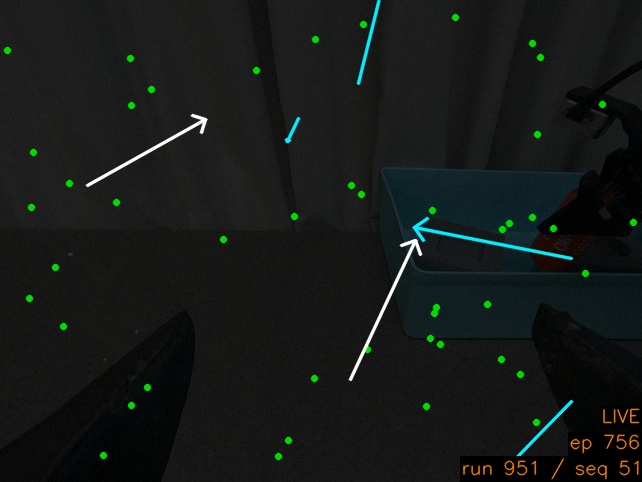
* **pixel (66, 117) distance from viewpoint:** 20 inches
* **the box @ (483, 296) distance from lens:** 16 inches
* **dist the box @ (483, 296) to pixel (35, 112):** 23 inches
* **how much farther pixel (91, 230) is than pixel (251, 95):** 4 inches
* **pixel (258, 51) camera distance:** 20 inches
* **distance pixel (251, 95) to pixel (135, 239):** 11 inches
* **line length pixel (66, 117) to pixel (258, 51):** 10 inches
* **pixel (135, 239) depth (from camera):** 24 inches
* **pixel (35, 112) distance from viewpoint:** 20 inches
